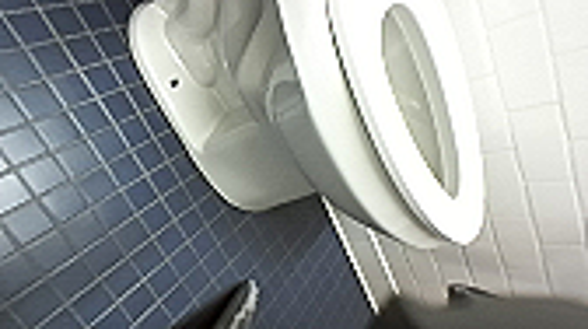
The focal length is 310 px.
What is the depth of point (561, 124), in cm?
56.6
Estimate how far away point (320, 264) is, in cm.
89.5
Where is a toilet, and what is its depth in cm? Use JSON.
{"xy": [309, 89], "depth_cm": 33.0}
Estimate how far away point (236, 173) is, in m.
0.633
